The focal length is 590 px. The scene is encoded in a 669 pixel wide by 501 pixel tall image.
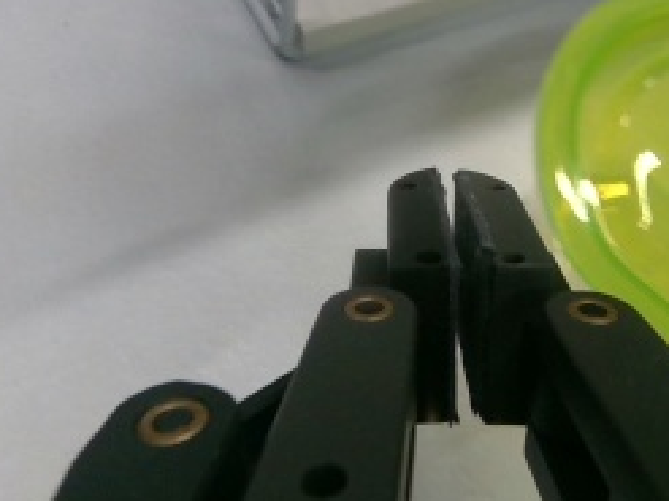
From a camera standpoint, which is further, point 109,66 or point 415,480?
point 109,66

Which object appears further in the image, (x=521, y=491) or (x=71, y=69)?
(x=71, y=69)

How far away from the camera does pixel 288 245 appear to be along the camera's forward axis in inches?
6.25

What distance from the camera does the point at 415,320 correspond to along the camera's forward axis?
0.075 meters

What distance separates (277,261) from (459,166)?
61 millimetres

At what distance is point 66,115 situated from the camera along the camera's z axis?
0.562ft

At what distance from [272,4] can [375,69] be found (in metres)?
0.036

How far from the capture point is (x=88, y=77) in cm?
17.7

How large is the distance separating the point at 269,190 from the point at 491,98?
0.078 metres

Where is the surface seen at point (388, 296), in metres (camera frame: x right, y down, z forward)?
(0.008, 0.006, 0.080)

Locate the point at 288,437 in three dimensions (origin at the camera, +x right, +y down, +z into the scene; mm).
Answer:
(-4, 18, 58)

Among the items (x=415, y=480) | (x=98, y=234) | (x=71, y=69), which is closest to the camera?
(x=415, y=480)

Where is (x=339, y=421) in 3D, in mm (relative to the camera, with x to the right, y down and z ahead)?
(1, 17, 59)

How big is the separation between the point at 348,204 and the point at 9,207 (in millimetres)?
86

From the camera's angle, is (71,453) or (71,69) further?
(71,69)

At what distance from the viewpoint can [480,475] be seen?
13.6 cm

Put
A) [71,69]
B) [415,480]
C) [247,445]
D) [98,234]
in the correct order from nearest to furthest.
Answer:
1. [247,445]
2. [415,480]
3. [98,234]
4. [71,69]

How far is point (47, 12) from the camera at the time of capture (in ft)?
0.611

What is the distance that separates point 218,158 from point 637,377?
132 millimetres

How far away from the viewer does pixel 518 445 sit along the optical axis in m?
0.140

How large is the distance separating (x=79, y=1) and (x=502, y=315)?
171 millimetres

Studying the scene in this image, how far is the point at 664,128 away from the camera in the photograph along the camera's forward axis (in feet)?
0.550

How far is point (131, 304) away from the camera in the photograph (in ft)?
0.492
